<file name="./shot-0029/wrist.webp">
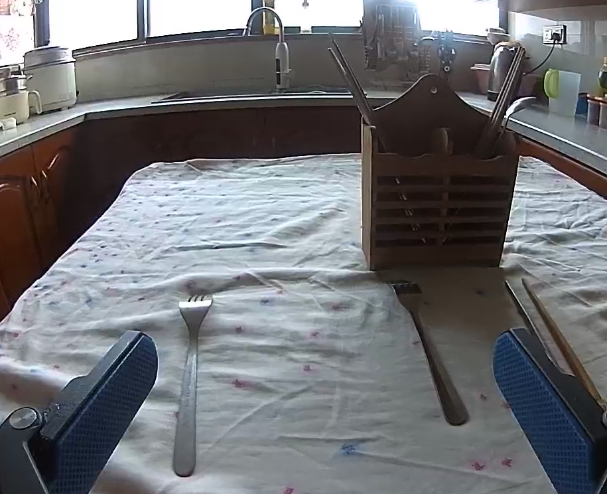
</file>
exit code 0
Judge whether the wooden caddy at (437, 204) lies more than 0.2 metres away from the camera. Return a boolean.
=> true
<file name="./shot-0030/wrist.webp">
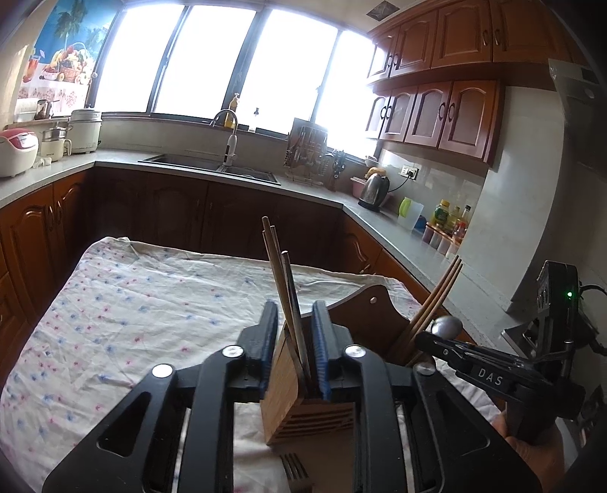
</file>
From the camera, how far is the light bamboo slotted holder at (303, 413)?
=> ~0.151 metres
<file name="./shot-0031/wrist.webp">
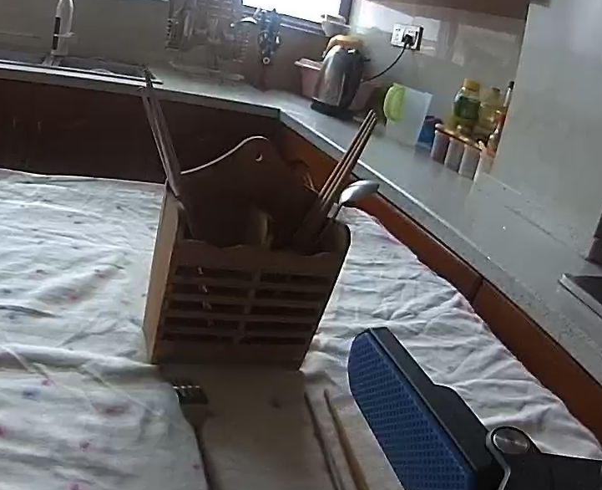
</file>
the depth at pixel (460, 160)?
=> ~1.284 metres
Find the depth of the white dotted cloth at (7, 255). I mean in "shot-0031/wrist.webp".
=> ~0.466 metres
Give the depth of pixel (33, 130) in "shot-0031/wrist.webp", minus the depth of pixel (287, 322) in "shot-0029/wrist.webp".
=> 0.910 metres
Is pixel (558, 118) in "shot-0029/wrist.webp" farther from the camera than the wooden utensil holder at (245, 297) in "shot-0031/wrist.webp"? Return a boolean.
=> true
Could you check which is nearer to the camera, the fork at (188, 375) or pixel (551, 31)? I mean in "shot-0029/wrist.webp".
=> the fork at (188, 375)
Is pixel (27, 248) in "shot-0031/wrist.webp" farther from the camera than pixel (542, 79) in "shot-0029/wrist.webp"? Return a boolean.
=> false
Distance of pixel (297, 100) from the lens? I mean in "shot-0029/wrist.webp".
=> ~1.326 metres
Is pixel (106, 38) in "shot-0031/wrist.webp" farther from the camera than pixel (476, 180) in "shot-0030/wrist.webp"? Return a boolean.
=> true
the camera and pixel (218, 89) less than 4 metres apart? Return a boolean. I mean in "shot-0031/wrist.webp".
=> true
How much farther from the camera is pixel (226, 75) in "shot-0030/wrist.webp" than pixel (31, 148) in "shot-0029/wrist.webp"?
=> 0.361 metres
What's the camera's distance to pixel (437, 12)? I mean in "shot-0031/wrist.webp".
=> ~1.654 metres
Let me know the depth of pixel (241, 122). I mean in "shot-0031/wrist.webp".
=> ~1.445 metres
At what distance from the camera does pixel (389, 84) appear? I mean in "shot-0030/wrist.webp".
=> ~1.206 metres
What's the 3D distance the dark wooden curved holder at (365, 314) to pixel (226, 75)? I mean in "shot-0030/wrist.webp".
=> ~1.940 metres
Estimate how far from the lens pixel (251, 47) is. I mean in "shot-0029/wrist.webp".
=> ~1.758 metres
